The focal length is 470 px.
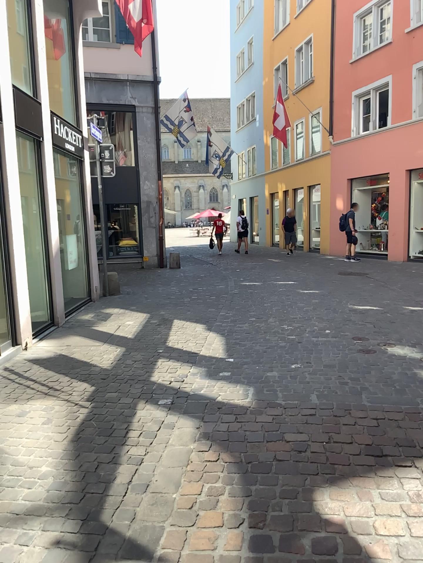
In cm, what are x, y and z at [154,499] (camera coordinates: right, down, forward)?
(-28, 106, 228)

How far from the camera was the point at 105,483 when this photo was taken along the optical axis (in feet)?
7.93

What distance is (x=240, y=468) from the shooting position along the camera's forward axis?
249cm

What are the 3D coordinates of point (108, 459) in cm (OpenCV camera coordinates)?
(-59, 102, 265)

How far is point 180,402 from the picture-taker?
3.46 m

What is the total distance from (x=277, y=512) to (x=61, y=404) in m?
1.94

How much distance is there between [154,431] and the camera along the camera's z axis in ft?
9.84

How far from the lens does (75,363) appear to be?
4.48 metres

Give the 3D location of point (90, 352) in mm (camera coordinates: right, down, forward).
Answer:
(-1255, 742, 4840)

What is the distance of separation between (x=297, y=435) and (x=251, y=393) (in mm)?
773

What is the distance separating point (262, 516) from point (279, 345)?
283 centimetres

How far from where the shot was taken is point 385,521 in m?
2.01

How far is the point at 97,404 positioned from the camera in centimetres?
345

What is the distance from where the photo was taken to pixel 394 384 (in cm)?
362

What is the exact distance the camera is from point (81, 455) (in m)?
2.70

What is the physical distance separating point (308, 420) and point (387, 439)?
0.50 metres
